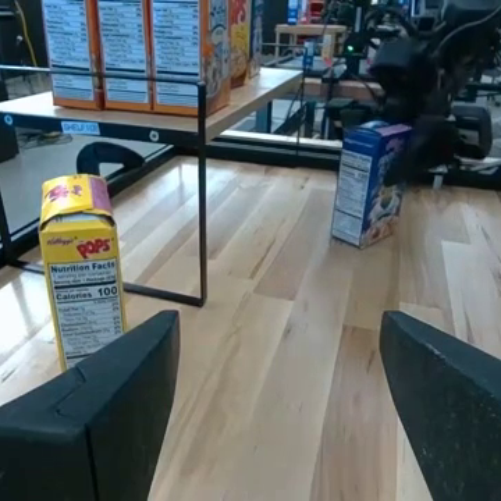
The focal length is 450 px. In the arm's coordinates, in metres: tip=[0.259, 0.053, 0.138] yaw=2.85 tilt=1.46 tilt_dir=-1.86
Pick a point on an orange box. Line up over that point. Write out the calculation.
Orange box: at (191, 21)
Spot straight below the gripper: below the picture
Offset right in the picture: about -0.050 m
Offset up in the picture: about 0.269 m
Picture right, in the arm's axes = (cos(yaw), sin(yaw)) = (cos(2.85), sin(2.85)) = (-0.958, 0.287)
Picture up, in the arm's axes = (-sin(yaw), cos(yaw)) = (-0.287, -0.958)
Move = offset right * picture right + offset up * picture up = -0.050 * (-0.958, 0.287) + 0.269 * (-0.287, -0.958) = (-0.029, -0.272) m
Goal = tip + move = (0.259, 0.053) + (-0.029, -0.272) = (0.230, -0.219) m
Length of the move = sqrt((-0.029)^2 + (-0.272)^2) = 0.274 m
Lined up already (within 0.02 m)? 0.274 >= 0.02, so no
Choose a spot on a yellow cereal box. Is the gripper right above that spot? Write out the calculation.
Yellow cereal box: at (77, 231)
Spot straight below the gripper: below the picture
Offset right in the picture: about -0.100 m
Offset up in the picture: about 0.130 m
Picture right, in the arm's axes = (cos(yaw), sin(yaw)) = (cos(2.85), sin(2.85)) = (-0.958, 0.287)
Picture up, in the arm's axes = (-sin(yaw), cos(yaw)) = (-0.287, -0.958)
Move = offset right * picture right + offset up * picture up = -0.100 * (-0.958, 0.287) + 0.130 * (-0.287, -0.958) = (0.058, -0.153) m
Goal = tip + move = (0.259, 0.053) + (0.058, -0.153) = (0.317, -0.100) m
Length of the move = sqrt(0.058^2 + (-0.153)^2) = 0.164 m
Lined up (within 0.02 m)? 0.164 >= 0.02, so no
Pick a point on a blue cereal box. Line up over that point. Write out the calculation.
Blue cereal box: at (368, 201)
Spot straight below the gripper: below the picture
Offset right in the picture: about 0.115 m
Offset up in the picture: about 0.346 m
Picture right, in the arm's axes = (cos(yaw), sin(yaw)) = (cos(2.85), sin(2.85)) = (-0.958, 0.287)
Picture up, in the arm's axes = (-sin(yaw), cos(yaw)) = (-0.287, -0.958)
Move = offset right * picture right + offset up * picture up = 0.115 * (-0.958, 0.287) + 0.346 * (-0.287, -0.958) = (-0.209, -0.298) m
Goal = tip + move = (0.259, 0.053) + (-0.209, -0.298) = (0.050, -0.245) m
Length of the move = sqrt((-0.209)^2 + (-0.298)^2) = 0.364 m
Lined up already (within 0.02 m)? 0.364 >= 0.02, so no
